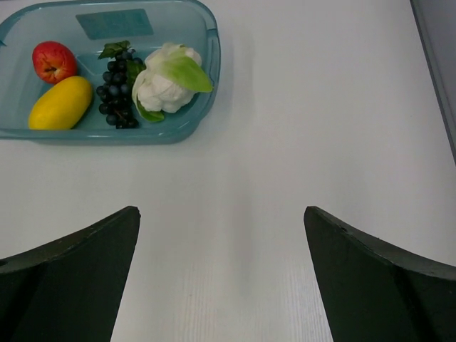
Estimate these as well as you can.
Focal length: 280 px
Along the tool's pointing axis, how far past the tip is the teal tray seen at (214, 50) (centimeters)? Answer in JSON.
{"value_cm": 31.0}
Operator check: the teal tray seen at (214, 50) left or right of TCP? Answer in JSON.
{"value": "left"}
